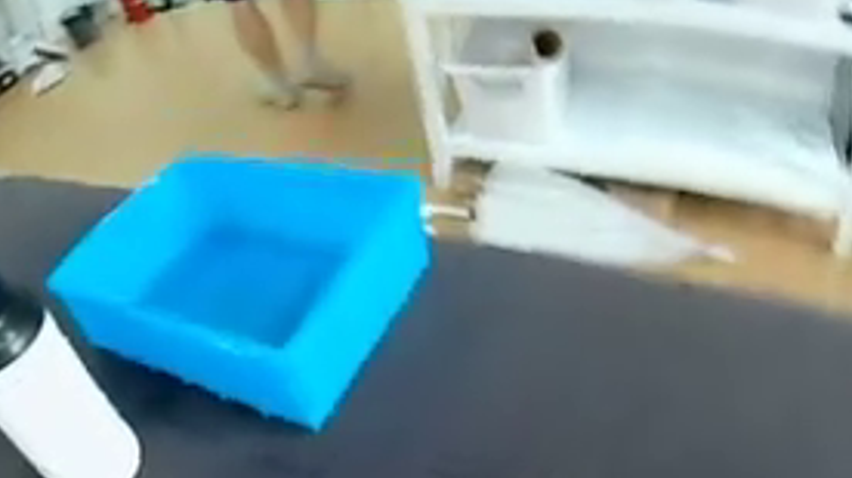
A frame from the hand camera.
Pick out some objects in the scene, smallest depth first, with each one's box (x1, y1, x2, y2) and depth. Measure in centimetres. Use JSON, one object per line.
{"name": "blue plastic bin", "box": [49, 157, 429, 429], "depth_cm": 49.3}
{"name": "white plastic basket", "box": [445, 34, 568, 142], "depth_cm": 150.4}

